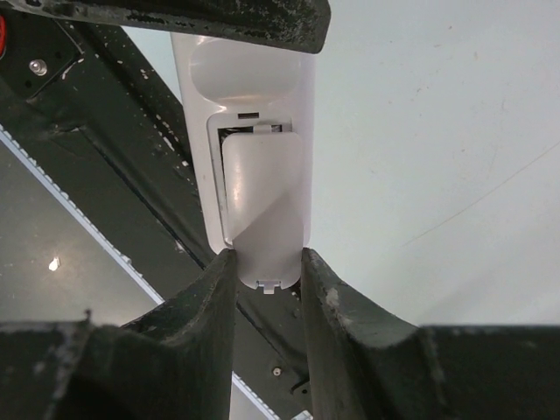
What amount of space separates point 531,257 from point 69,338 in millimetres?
473

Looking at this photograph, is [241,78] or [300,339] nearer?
[241,78]

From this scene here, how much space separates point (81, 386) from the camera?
0.031 meters

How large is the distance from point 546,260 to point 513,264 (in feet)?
0.116

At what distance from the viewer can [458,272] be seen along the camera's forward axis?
0.410 m

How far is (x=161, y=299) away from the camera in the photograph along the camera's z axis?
411 mm

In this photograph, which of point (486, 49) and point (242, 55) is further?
point (486, 49)

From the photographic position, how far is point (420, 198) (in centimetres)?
38.4

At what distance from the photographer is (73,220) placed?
38.3 centimetres

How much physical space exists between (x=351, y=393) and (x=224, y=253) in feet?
0.257

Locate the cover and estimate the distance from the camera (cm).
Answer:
[262, 188], 13.3 cm

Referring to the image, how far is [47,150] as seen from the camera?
1.180 ft

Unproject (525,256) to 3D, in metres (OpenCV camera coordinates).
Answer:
(0.262, 0.050, 0.405)

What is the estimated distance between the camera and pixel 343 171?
0.375m

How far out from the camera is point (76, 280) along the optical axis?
402 mm

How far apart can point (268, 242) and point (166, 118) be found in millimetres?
257

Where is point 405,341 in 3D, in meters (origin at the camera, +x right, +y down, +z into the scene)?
(0.014, 0.014, 0.041)

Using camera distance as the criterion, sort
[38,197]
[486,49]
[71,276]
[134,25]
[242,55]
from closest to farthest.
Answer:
1. [134,25]
2. [242,55]
3. [486,49]
4. [38,197]
5. [71,276]
